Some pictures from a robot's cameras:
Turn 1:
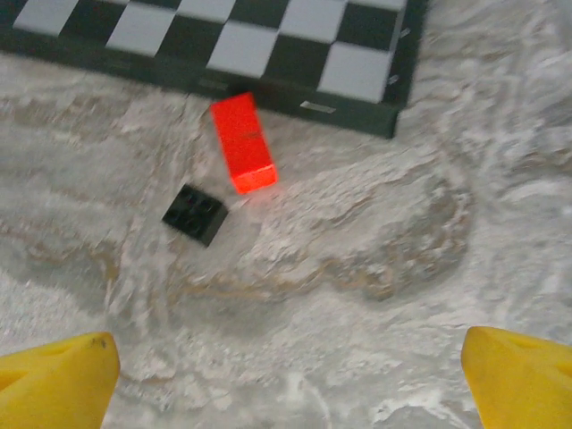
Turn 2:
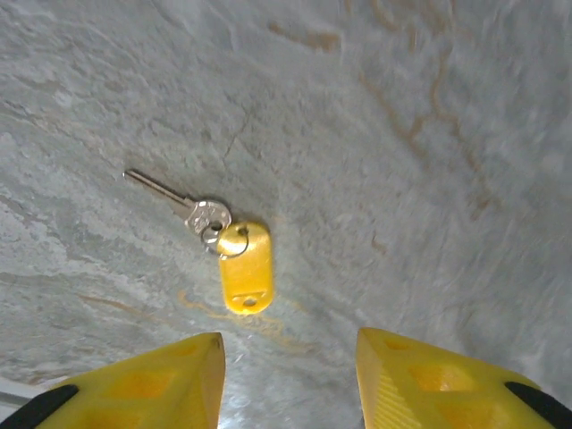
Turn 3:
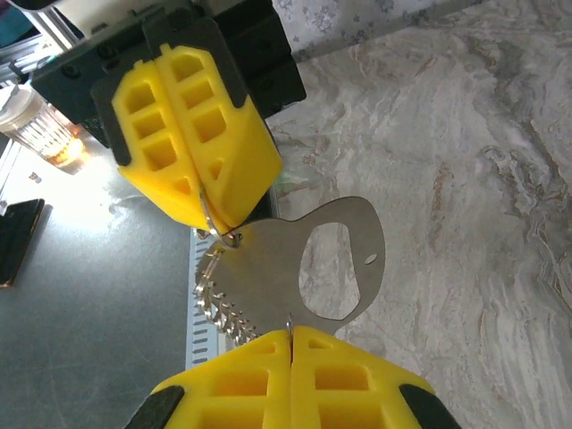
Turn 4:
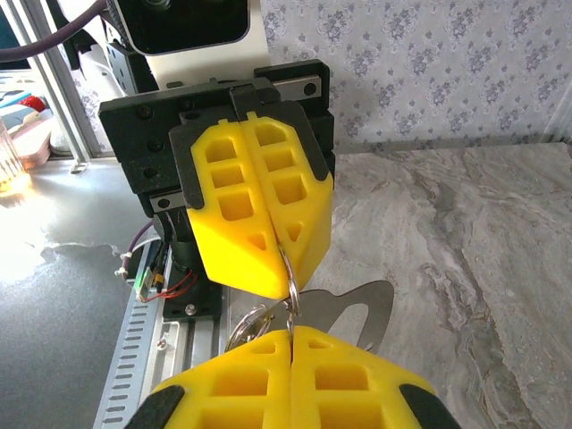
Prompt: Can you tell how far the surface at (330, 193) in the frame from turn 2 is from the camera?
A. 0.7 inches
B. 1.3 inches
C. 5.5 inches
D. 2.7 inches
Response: C. 5.5 inches

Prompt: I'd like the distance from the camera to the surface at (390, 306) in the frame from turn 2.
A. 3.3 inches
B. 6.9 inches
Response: B. 6.9 inches

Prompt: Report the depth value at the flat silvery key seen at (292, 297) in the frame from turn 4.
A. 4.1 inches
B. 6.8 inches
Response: A. 4.1 inches

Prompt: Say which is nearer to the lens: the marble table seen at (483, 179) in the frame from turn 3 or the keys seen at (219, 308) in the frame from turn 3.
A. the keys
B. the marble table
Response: A. the keys

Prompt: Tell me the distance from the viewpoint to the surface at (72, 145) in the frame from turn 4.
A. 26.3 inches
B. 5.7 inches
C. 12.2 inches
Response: A. 26.3 inches

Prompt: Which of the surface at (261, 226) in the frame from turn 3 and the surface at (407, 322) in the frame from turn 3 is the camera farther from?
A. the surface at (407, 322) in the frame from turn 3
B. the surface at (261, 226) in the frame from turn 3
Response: A. the surface at (407, 322) in the frame from turn 3

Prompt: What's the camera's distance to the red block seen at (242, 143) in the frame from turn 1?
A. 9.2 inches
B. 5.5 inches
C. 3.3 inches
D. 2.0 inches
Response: A. 9.2 inches

